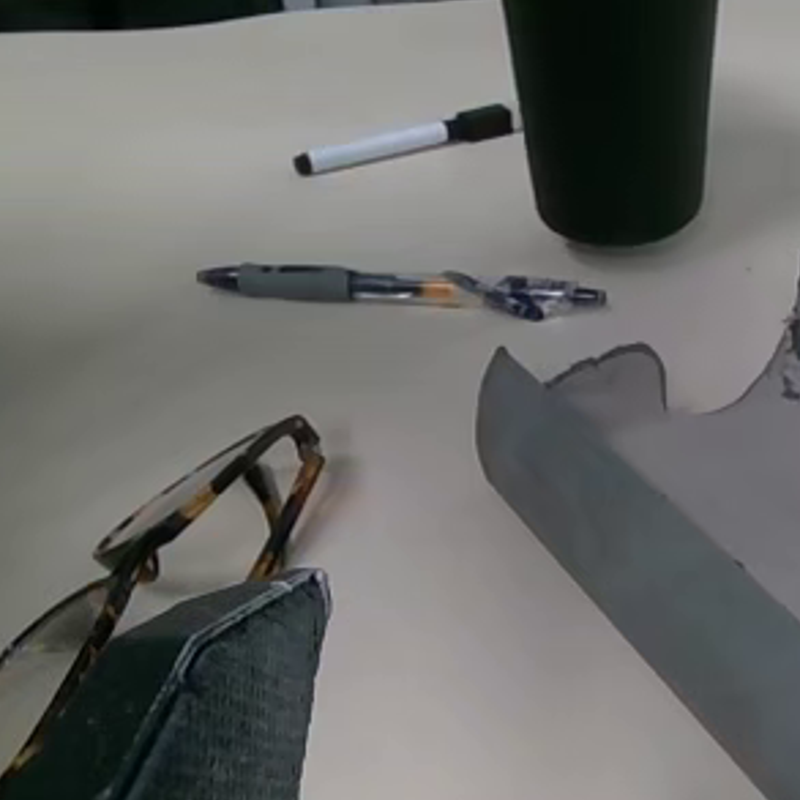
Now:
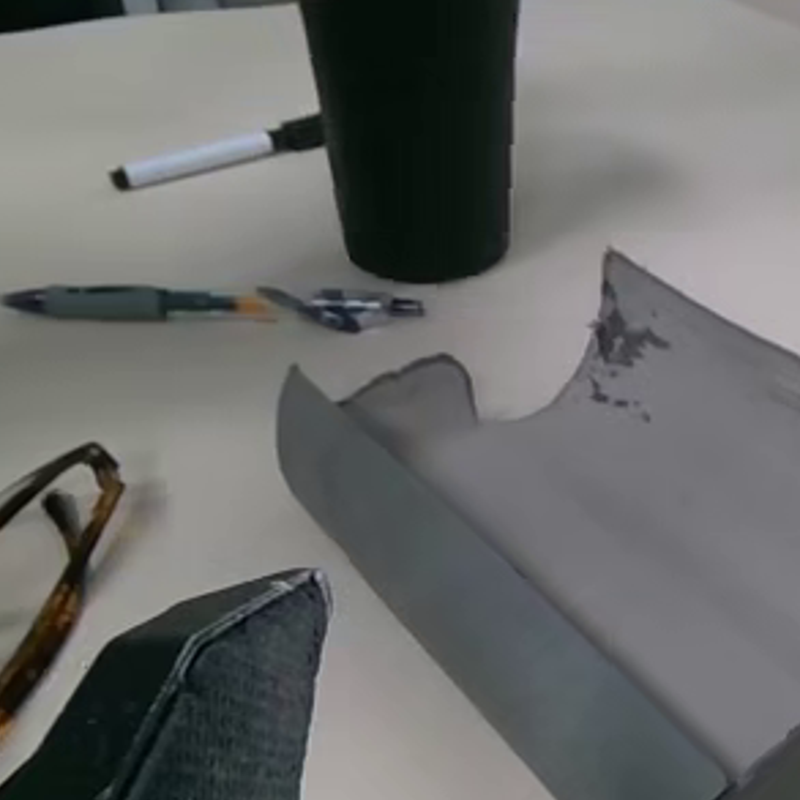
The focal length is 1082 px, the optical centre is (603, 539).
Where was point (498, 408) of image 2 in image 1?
[687, 401]
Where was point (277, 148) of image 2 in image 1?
[452, 138]
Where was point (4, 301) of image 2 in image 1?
[200, 278]
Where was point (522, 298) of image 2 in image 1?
[704, 293]
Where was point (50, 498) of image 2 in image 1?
[254, 469]
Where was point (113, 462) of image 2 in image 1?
[315, 436]
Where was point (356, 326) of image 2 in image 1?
[539, 313]
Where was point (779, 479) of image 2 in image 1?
out of view
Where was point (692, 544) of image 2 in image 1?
out of view
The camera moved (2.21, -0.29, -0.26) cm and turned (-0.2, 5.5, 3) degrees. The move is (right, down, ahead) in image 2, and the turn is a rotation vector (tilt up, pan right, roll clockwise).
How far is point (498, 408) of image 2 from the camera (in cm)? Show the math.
Same point in image 1: (687, 401)
Lens distortion: small
With the camera's turn undone = (687, 401) rotated by (0.2, -5.5, -3) degrees = (576, 396)
Parallax in x = 576 - 498 = 78 px
Pixels from centre = 576 - 603 = -27 px
Depth = (focal length · move right - pixels from centre · move ahead) / parallax = (1082 · 2.21 - (-27) · (-0.26)) / 78 = (2391.22 - 7.02) / 78 = 2384.2 / 78 = 30.6 cm
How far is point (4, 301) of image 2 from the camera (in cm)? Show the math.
Same point in image 1: (200, 278)
Lens distortion: too large to triangulate
Depth ≈ 34.8 cm
